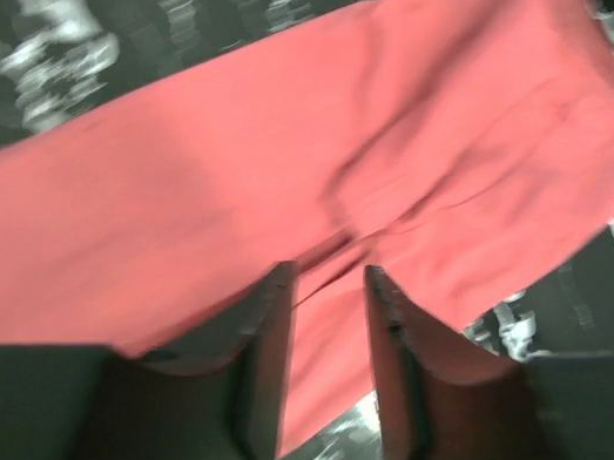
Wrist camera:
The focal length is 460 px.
Q: Give me the direct distance from the surface at column 188, row 2 to the surface at column 133, row 322.
A: My estimate is 20.4 cm.
Q: Quick one: depth of the surface at column 146, row 215?
A: Roughly 28.6 cm.
Q: Estimate the camera's range to the surface at column 251, row 124.
A: It's about 29.3 cm away.
Q: Work out how far the surface at column 133, row 322 is from the camera's viewpoint.
A: That's 28.6 cm.
